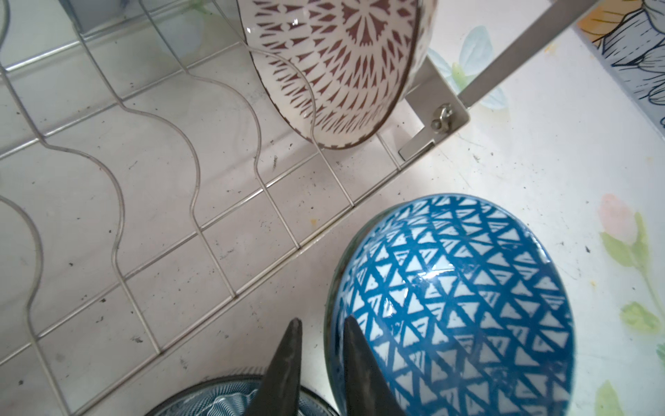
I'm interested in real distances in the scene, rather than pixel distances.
The estimated distance from the point at [163, 117] to the point at [361, 191] is 0.154 meters.
The camera depth at the point at [180, 92] is 0.174 meters.
The estimated depth of the point at [163, 117] from the camera is 0.169 meters.
From the point at [457, 235] to the point at [398, 319] it is 0.056 meters.
